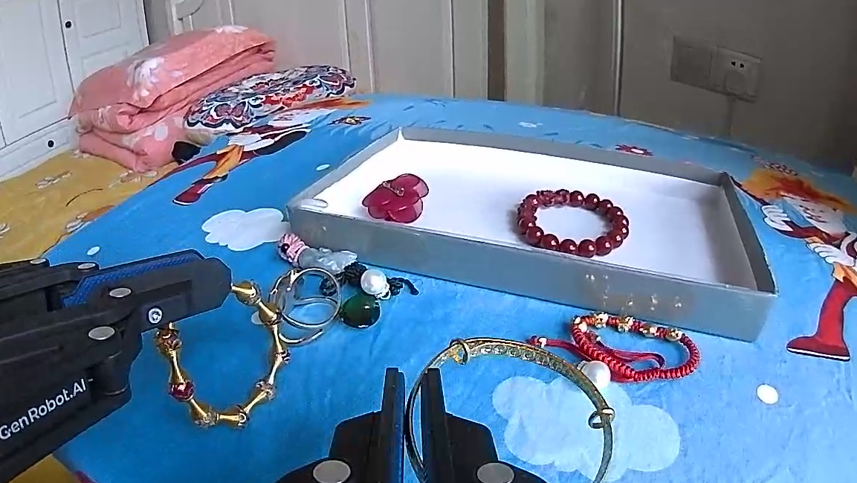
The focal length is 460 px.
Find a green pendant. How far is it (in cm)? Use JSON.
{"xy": [359, 312], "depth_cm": 22.9}
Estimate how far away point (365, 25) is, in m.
1.010
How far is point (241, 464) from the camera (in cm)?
16.5
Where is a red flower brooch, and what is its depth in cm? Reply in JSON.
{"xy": [396, 201], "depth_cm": 30.1}
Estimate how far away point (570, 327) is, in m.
0.219
